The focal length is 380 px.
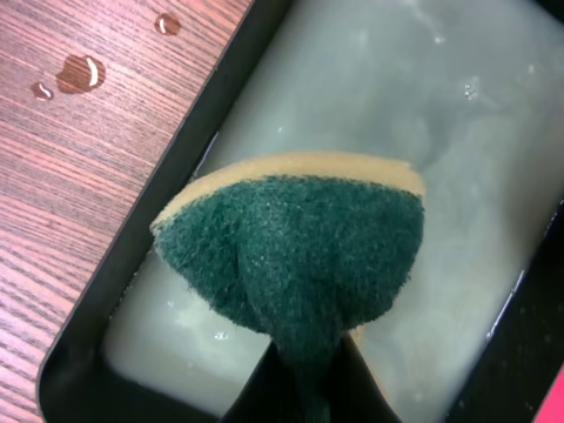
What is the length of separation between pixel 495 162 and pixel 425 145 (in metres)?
0.040

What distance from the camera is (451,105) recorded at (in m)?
0.182

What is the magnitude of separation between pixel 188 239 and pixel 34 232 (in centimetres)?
12.5

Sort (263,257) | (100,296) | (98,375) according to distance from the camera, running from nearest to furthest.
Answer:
(263,257), (100,296), (98,375)

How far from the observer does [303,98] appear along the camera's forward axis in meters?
0.174

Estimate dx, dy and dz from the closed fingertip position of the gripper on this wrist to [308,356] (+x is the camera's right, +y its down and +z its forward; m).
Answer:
(-0.002, -0.006, -0.021)

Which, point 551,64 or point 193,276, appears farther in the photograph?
point 551,64

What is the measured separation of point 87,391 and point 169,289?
49 millimetres

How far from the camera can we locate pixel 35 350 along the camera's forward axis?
172mm

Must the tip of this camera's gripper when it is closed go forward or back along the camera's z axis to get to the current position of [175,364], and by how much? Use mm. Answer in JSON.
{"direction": "forward", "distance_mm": 81}

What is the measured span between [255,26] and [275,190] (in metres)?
0.094

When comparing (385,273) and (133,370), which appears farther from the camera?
(133,370)

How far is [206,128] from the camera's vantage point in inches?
6.09

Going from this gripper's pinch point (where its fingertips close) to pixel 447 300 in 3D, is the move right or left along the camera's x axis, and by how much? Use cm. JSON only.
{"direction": "right", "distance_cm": 7.8}

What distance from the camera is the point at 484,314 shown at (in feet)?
0.630

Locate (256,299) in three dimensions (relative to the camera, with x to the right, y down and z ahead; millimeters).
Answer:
(-5, 17, 76)

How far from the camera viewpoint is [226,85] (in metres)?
0.149

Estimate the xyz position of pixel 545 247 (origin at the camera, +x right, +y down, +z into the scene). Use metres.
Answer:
(0.139, 0.019, 0.188)

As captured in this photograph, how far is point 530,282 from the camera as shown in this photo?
0.612 feet

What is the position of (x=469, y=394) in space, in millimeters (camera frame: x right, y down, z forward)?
(97, 95, 188)

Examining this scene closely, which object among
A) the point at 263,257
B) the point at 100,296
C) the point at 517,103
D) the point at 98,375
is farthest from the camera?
the point at 517,103

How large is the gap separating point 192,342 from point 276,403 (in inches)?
4.85

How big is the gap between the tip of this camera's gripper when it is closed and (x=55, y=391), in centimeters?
10.3

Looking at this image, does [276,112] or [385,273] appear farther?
[276,112]

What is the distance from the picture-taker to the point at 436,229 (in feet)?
0.611

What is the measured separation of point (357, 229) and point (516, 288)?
0.541 ft

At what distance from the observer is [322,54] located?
6.84 inches
